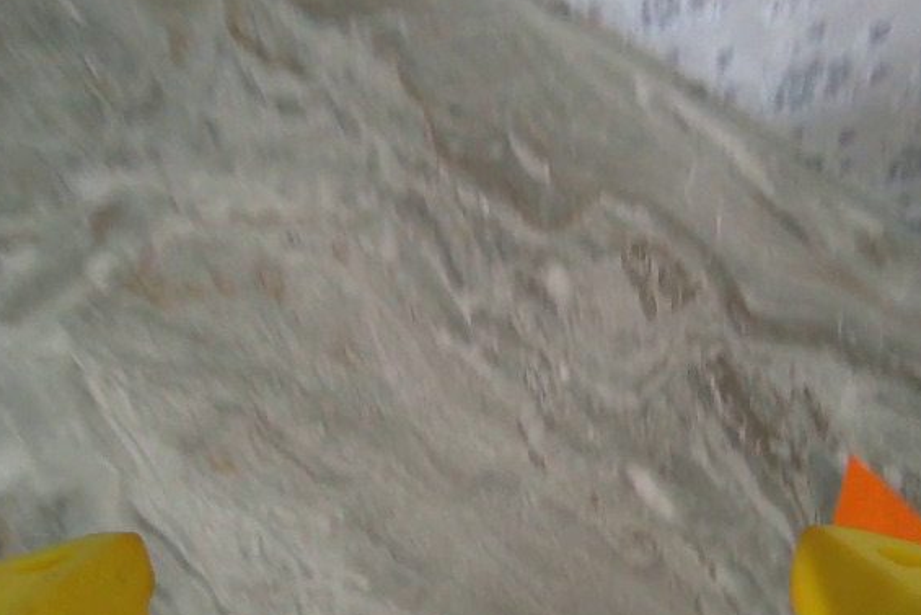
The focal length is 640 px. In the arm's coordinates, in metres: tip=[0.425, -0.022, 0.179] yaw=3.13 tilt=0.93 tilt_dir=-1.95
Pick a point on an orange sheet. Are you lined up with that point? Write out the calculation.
Orange sheet: at (869, 501)
Going straight down, the gripper lands at: (275, 581)
Gap right in the picture: about 0.332 m
Gap up in the picture: about 0.045 m
Picture right, in the arm's axes = (cos(yaw), sin(yaw)) = (cos(3.13), sin(3.13)) = (-1.000, 0.012)
Picture up, in the arm's axes = (-sin(yaw), cos(yaw)) = (-0.012, -1.000)
Move = gap right * picture right + gap up * picture up = 0.332 * (-1.000, 0.012) + 0.045 * (-0.012, -1.000) = (-0.333, -0.041) m
Goal = tip + move = (0.425, -0.022) + (-0.333, -0.041) = (0.092, -0.063) m
Distance to move = sqrt((-0.333)^2 + (-0.041)^2) = 0.336 m
Lined up (within 0.02 m)? 0.336 >= 0.02, so no
